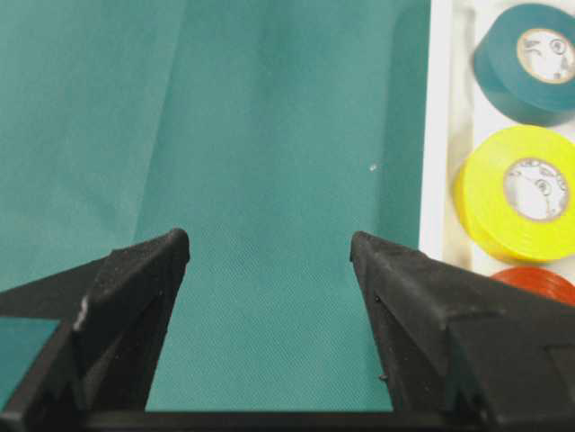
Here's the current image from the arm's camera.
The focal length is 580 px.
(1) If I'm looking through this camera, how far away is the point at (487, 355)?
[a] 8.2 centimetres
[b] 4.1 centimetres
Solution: a
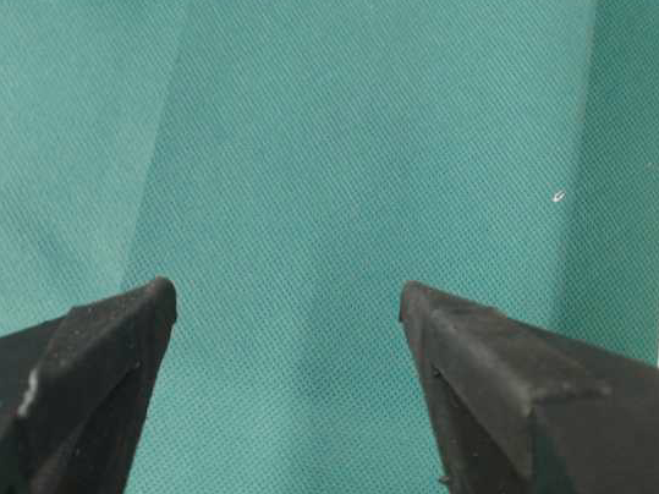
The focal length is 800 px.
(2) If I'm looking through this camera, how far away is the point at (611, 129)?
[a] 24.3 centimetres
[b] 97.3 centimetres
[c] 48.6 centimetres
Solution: a
